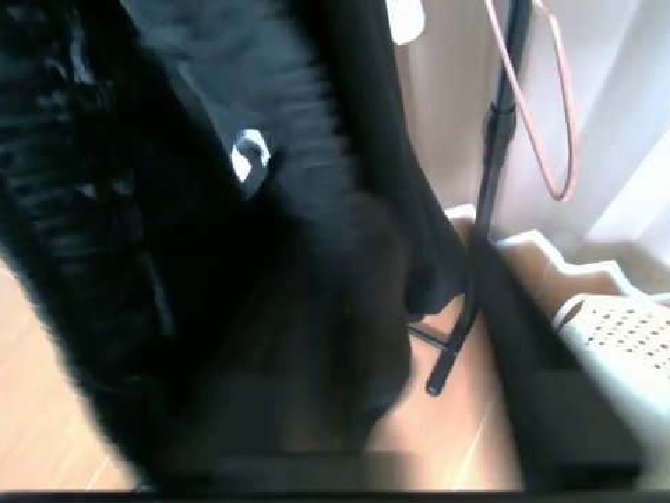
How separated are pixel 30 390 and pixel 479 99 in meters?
1.33

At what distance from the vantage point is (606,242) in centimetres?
108.8

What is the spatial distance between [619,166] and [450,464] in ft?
2.50

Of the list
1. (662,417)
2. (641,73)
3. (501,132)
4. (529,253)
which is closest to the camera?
(501,132)

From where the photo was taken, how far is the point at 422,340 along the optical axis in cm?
119.9

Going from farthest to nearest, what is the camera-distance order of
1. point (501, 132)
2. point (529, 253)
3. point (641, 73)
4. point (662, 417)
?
1. point (529, 253)
2. point (662, 417)
3. point (641, 73)
4. point (501, 132)

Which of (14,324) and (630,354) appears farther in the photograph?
(14,324)

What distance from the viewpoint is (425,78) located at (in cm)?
82.0

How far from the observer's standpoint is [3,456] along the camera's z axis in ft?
3.82

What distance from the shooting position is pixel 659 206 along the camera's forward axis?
2.870ft

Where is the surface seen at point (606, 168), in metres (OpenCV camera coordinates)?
(0.544, -0.166, 0.873)

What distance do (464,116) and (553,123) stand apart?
0.592 feet

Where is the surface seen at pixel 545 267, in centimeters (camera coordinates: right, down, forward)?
(58.9, 4.5, 123.6)

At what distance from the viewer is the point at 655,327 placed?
0.89 meters

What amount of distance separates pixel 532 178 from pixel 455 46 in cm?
39.6

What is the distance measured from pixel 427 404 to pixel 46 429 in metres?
0.97

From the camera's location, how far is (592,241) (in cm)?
112.2

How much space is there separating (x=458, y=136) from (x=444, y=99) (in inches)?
5.59

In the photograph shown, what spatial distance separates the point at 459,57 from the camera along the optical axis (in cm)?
79.4

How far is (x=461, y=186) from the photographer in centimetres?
120.8

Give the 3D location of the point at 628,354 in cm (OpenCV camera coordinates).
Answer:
(67.1, 23.4, 99.0)

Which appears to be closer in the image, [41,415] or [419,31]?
[419,31]

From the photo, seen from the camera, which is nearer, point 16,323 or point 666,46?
point 666,46
